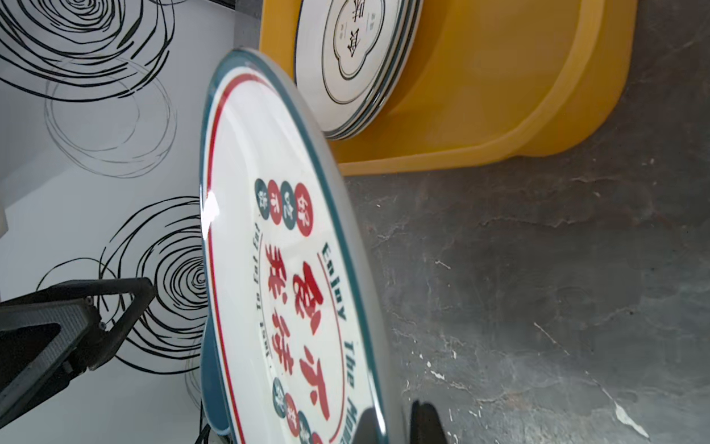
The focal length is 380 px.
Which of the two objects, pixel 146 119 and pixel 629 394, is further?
pixel 146 119

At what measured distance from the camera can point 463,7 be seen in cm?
25.9

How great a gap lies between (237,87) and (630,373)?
208 millimetres

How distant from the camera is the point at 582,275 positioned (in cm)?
18.9

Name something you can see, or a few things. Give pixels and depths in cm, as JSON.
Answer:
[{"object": "plastic bin", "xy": [543, 16], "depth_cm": 20.7}, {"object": "red-lettered plate", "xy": [287, 281], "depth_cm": 16.4}]

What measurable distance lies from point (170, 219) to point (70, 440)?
37.1 cm

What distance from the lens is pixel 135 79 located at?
2.458ft

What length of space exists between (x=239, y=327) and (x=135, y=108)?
0.670m

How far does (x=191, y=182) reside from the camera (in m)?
0.798

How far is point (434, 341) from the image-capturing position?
0.277 meters

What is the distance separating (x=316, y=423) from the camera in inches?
6.00

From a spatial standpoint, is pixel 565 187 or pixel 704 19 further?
pixel 565 187

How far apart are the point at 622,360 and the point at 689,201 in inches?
2.96

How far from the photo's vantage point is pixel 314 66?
398mm

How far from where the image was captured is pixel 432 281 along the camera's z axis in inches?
11.11

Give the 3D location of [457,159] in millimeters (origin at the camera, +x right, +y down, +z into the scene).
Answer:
(47, -27, 169)

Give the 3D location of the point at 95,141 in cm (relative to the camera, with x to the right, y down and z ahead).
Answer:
(-45.0, -13.4, 71.8)

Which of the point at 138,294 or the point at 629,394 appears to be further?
the point at 138,294
